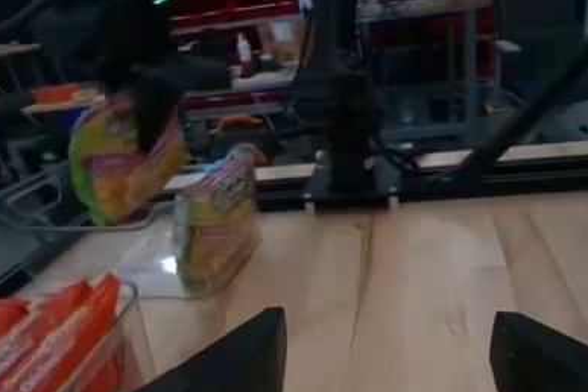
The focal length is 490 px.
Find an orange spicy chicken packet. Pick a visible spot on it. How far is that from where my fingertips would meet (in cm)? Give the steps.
Where the fingertips would meet: pixel (396, 335), depth ≈ 11.0 cm
Orange spicy chicken packet: pixel (41, 388), depth ≈ 22.2 cm
Forward = object depth − fingertip depth = 22.2 − 11.0 = 11.2 cm
Right of the fingertips ≈ -15.1 cm
Down from the fingertips ≈ 4.4 cm
Total distance = √(forward² + right² + down²) = √(11.2² + (-15.1)² + 4.4²) = 19.3 cm
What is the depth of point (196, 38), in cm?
331.6
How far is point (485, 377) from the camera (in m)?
0.35
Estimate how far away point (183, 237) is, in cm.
47.5
